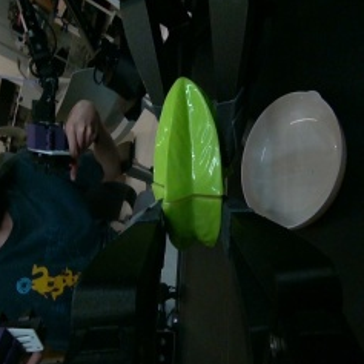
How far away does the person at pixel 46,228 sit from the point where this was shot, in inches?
27.2 inches.

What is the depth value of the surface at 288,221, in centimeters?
26.9 centimeters.

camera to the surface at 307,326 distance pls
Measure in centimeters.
7.0 centimeters.

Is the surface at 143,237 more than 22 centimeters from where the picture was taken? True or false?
False.

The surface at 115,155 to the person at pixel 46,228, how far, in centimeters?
25.9 centimeters.

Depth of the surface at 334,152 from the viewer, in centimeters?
25.4 centimeters.

